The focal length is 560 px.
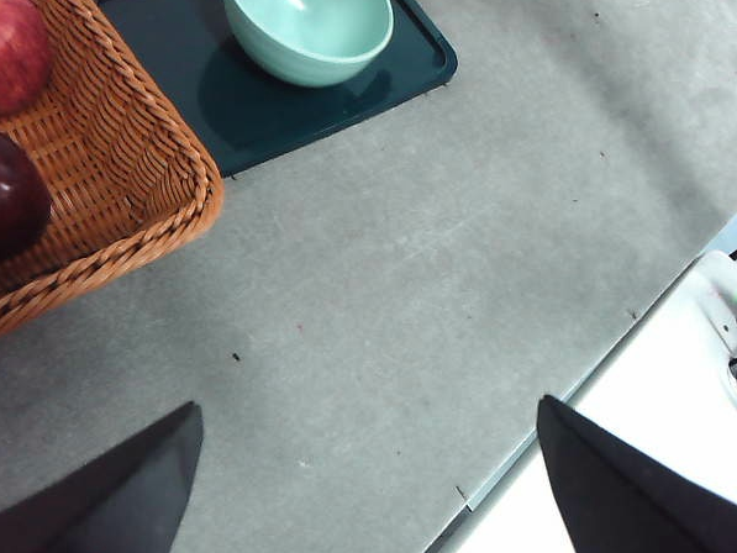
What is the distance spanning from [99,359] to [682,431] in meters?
0.412

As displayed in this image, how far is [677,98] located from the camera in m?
0.613

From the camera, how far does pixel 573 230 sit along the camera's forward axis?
473 mm

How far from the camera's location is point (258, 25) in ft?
1.148

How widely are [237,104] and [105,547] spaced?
35.4cm

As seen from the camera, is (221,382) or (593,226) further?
(593,226)

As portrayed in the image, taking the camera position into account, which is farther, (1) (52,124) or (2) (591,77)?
(2) (591,77)

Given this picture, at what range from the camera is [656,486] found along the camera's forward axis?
0.272 ft

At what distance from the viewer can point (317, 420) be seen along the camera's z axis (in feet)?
1.087

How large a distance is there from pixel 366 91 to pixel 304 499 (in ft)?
0.998

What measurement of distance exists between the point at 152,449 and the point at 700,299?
0.520 meters

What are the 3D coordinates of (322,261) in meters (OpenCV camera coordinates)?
(-0.031, -0.010, 0.374)

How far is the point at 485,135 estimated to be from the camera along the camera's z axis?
1.574ft

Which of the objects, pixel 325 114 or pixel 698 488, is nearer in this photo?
pixel 698 488

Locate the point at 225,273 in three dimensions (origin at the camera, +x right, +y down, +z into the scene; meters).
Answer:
(-0.088, -0.002, 0.346)

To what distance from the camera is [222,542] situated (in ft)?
0.947

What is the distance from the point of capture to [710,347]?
1.570ft

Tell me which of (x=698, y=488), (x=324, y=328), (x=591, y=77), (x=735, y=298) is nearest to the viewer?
(x=698, y=488)

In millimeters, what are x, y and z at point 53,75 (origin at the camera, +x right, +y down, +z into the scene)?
(-185, -118, 334)

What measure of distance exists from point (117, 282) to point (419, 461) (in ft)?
0.678

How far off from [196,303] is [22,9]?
173 mm

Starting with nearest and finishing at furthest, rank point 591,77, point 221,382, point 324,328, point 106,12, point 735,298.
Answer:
point 221,382
point 324,328
point 106,12
point 735,298
point 591,77

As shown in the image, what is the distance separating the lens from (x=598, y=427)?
0.104 m
